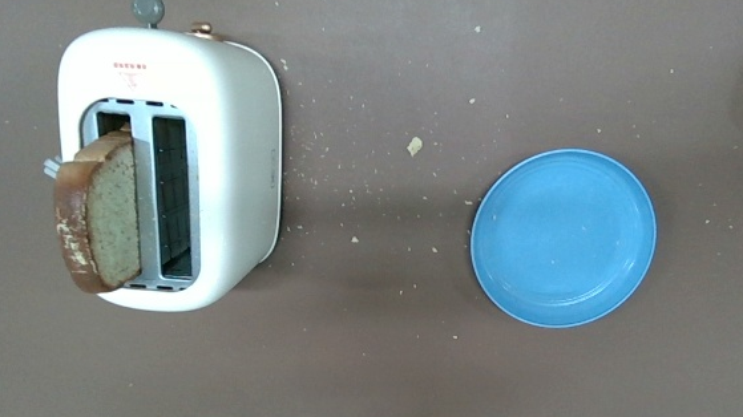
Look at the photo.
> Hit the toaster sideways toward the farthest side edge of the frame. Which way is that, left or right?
right
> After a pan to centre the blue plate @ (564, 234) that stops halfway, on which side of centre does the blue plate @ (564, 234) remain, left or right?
right
